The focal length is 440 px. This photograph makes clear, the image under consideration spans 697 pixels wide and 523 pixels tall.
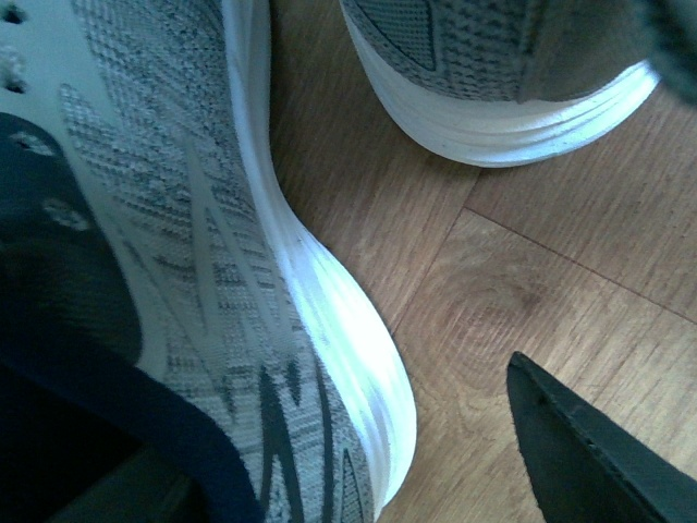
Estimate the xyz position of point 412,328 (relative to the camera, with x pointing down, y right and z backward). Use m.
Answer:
(0.021, 0.021, -0.147)

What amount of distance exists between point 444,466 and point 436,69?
13.6 cm

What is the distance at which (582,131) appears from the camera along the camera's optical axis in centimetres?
10.5

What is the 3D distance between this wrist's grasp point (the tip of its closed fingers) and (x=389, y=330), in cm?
4.9

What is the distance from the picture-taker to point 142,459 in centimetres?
6.4

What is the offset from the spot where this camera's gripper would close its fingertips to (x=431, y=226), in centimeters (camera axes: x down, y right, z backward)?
(-3.5, 1.9, -3.8)

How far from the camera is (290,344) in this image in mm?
90

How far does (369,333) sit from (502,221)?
0.05 m

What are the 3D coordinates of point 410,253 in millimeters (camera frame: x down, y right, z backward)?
(-4, 20, -142)

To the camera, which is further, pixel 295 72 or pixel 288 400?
pixel 295 72

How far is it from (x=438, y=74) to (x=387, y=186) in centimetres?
6.7

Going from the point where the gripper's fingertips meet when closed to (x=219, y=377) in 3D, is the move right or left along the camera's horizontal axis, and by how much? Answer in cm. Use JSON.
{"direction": "left", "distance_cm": 2.9}

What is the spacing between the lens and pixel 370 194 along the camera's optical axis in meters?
0.14

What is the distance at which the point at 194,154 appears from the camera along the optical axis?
0.09 metres

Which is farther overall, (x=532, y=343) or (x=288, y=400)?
(x=532, y=343)

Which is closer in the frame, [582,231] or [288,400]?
[288,400]

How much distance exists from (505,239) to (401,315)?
1.65 inches

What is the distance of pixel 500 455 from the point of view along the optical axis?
0.15 meters

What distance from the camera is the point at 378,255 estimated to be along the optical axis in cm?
14.5

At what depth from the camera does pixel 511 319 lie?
13.8 cm

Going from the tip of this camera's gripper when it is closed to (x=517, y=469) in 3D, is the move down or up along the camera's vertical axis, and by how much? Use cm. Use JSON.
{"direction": "down", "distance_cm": 4.7}

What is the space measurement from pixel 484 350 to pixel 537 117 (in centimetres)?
7.7

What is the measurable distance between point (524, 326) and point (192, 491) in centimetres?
10.9

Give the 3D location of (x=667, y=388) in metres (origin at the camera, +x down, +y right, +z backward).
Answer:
(0.037, 0.096, -0.130)

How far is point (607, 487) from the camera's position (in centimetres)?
6.7
